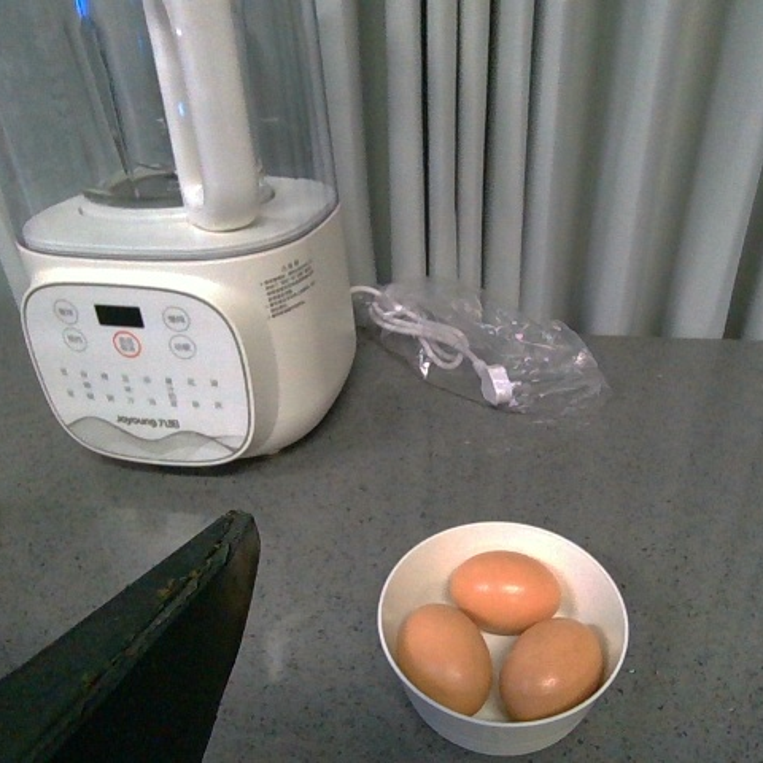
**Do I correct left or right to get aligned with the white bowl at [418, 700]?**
left

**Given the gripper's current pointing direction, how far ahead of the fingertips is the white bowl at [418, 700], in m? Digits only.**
0.09

